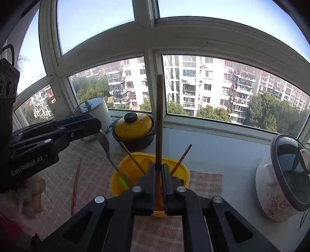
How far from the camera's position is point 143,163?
0.269 metres

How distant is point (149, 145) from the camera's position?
18.19 inches

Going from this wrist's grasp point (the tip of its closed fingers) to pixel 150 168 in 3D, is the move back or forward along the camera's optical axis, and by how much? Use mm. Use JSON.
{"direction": "back", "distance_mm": 22}

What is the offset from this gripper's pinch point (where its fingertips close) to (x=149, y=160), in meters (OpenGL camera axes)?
(-0.016, -0.021, -0.133)

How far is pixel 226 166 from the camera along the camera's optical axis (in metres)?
0.350

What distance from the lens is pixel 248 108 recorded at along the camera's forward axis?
0.391m

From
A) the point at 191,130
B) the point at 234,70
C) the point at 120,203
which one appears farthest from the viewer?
the point at 191,130

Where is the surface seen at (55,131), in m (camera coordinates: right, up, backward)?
(-0.088, 0.003, -0.077)

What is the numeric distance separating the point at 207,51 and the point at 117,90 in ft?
1.517

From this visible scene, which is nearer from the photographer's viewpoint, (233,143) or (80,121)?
(80,121)

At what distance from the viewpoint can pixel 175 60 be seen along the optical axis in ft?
1.248

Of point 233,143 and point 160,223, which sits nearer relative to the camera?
point 160,223

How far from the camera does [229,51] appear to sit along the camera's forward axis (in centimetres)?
24.2

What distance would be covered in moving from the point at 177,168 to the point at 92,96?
0.697 m

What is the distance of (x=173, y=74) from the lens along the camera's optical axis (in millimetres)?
423

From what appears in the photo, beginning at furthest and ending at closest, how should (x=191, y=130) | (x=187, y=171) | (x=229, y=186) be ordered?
(x=191, y=130) > (x=229, y=186) > (x=187, y=171)

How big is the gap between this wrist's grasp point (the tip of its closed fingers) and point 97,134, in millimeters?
86

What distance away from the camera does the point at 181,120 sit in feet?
1.761

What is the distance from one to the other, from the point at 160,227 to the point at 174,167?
0.579 ft

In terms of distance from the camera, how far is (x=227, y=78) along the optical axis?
352 mm

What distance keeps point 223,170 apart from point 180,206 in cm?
35.4

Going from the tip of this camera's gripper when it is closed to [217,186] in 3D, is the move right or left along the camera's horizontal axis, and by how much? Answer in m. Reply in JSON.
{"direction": "right", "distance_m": 0.181}

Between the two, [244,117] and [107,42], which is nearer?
[107,42]

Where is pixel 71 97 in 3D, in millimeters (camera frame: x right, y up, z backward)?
(-631, 281, -684)

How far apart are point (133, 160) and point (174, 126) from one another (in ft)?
1.062

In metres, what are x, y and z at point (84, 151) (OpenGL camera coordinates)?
(-0.327, -0.073, -0.472)

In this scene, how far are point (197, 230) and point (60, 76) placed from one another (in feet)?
3.188
